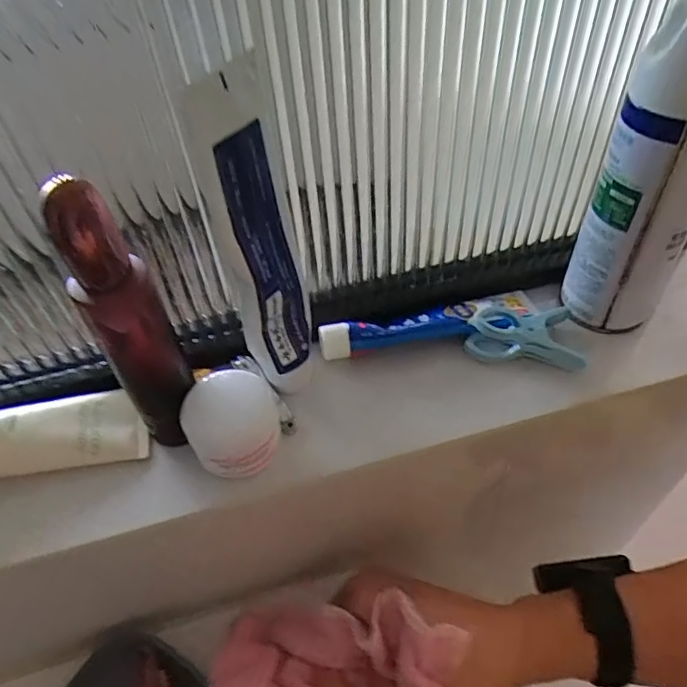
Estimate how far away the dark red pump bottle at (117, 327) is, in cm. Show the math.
Opposite edges: (40, 189), (185, 440)
Physical span ≈ 16.3 cm
Span in pixels = √((185 − 40)² + (440 − 189)²) = 290 px
Focal length ≈ 540 px
Distance = focal length × physical span / span in pixels = 540 × 16.3 / 290 = 30.4 cm
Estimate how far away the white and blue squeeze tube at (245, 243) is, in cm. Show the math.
Opposite edges: (214, 71), (290, 392)
Physical span ≈ 19.2 cm
Span in pixels = √((290 − 214)² + (392 − 71)²) = 330 px
Distance = focal length × physical span / span in pixels = 540 × 19.2 / 330 = 31.4 cm
